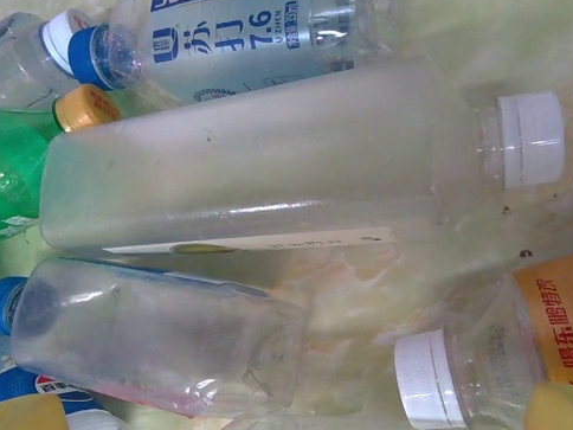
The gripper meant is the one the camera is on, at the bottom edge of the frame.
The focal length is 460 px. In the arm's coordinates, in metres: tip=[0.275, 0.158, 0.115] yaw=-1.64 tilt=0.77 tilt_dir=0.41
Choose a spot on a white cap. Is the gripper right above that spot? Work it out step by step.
White cap: pixel (532, 115)
Going straight down, the gripper lands at: (400, 375)
Error right in the picture ≈ 0.056 m
Error up in the picture ≈ 0.080 m
Picture right, in the arm's axes = (cos(yaw), sin(yaw)) = (cos(-1.64), sin(-1.64)) = (-0.069, -0.998)
Picture up, in the arm's axes = (-sin(yaw), cos(yaw)) = (0.998, -0.069)
Move = error right × picture right + error up × picture up = 0.056 × (-0.069, -0.998) + 0.080 × (0.998, -0.069) = (0.076, -0.061) m
New position = tip + move = (0.275, 0.158) + (0.076, -0.061) = (0.351, 0.097) m
Length of the move = √(0.076² + (-0.061)²) = 0.097 m
Lined up (within 0.02 m)? 0.097 ≥ 0.02, so no
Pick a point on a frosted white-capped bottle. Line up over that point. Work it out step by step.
Frosted white-capped bottle: pixel (373, 153)
Going straight down, the gripper lands at: (400, 375)
Error right in the picture ≈ 0.009 m, after correcting for the viewing angle (in raw pixels, the point is left of the landing spot)
Error up in the picture ≈ 0.071 m
Picture right, in the arm's axes = (cos(yaw), sin(yaw)) = (cos(-1.64), sin(-1.64)) = (-0.069, -0.998)
Picture up, in the arm's axes = (-sin(yaw), cos(yaw)) = (0.998, -0.069)
Move = error right × picture right + error up × picture up = 0.009 × (-0.069, -0.998) + 0.071 × (0.998, -0.069) = (0.070, -0.014) m
New position = tip + move = (0.275, 0.158) + (0.070, -0.014) = (0.345, 0.144) m
Length of the move = √(0.070² + (-0.014)²) = 0.071 m
Lined up before the move (within 0.02 m)? 0.071 ≥ 0.02, so no
